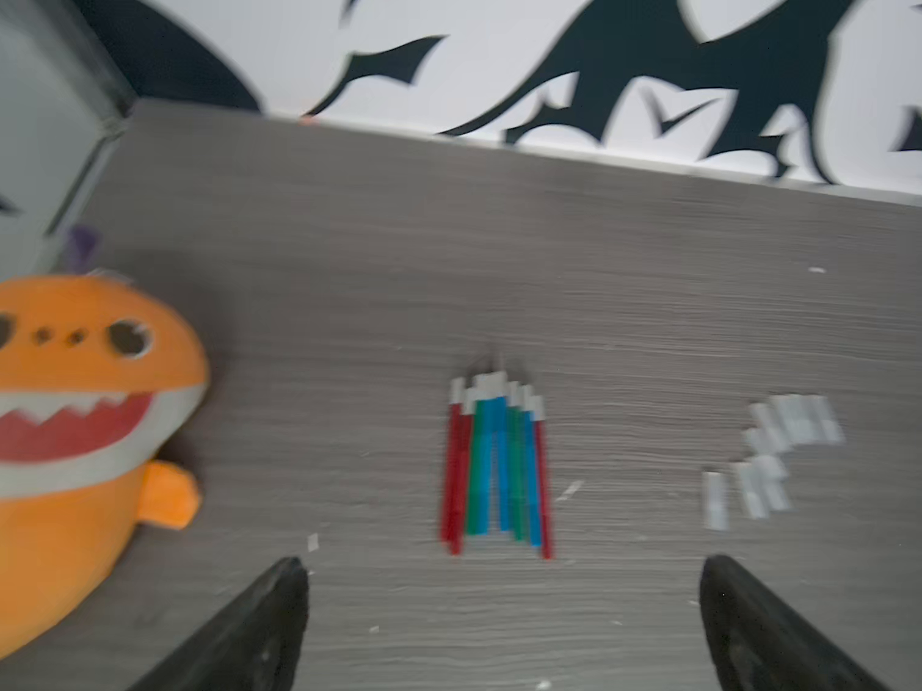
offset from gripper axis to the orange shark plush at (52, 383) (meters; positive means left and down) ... 0.24, 0.03
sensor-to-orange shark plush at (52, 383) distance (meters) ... 0.22
